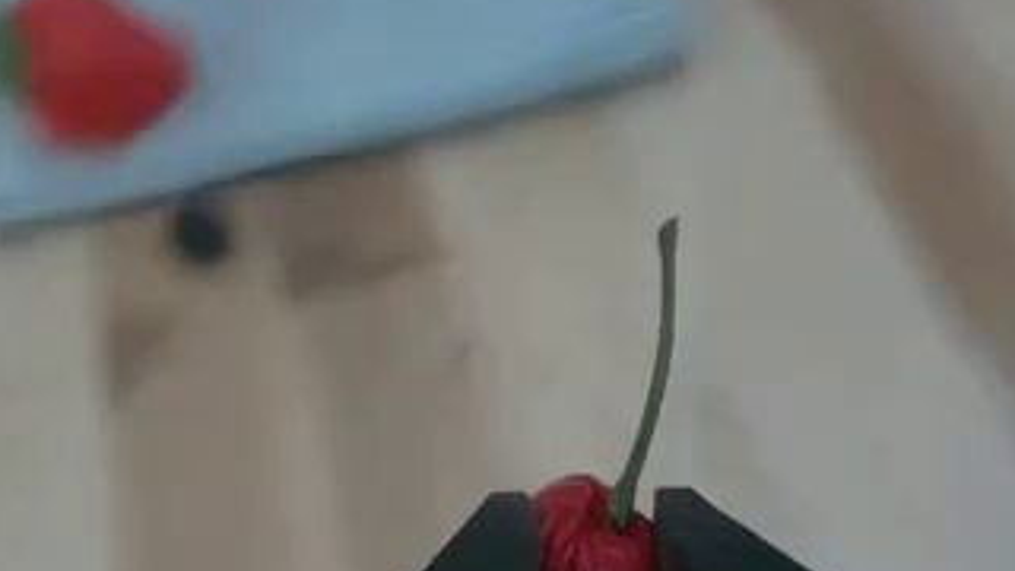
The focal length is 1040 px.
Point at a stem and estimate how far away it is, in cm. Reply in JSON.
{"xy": [667, 233], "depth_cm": 22.4}
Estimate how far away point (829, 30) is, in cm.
25.0
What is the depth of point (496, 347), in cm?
21.9
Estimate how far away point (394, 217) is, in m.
0.239
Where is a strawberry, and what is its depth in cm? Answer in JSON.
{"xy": [90, 61], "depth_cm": 23.6}
